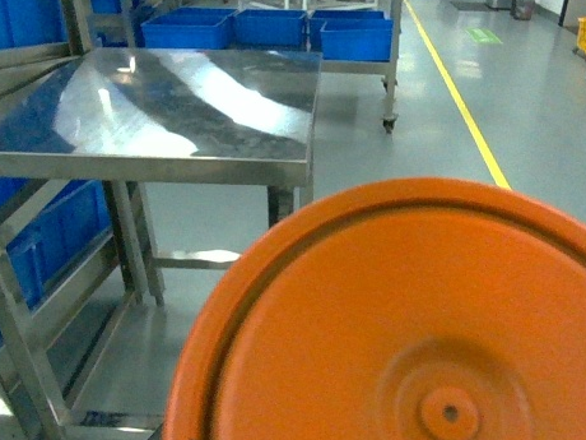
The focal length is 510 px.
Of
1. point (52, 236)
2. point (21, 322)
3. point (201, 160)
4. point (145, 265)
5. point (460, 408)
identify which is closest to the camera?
point (460, 408)

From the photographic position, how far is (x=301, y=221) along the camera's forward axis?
0.097m

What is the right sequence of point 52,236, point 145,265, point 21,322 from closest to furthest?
point 21,322
point 52,236
point 145,265

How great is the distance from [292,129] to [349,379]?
720mm

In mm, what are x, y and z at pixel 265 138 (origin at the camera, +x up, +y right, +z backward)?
(122, -40, -768)

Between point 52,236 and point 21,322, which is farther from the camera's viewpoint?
point 52,236

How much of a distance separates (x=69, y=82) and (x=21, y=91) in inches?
3.58

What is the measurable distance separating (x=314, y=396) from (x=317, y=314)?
0.050ft

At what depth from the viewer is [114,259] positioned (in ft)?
5.009

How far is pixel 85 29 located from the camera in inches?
46.91

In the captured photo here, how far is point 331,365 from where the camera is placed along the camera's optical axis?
9.9cm

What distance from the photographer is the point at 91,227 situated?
1502 mm

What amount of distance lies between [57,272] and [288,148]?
34.57 inches

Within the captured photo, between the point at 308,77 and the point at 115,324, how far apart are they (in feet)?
2.928

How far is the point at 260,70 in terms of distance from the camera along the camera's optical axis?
108.1 centimetres

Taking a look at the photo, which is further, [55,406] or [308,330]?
[55,406]

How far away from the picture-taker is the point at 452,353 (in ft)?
0.325

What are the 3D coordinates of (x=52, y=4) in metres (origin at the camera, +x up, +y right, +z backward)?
(0.493, -0.547, -1.186)

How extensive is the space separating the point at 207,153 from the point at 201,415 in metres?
0.650

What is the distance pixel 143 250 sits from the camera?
4.934 feet

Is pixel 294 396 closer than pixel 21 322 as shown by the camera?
Yes

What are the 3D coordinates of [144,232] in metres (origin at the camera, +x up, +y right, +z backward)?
(-0.037, -0.419, -1.472)

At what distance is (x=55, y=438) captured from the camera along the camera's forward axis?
105.3 centimetres
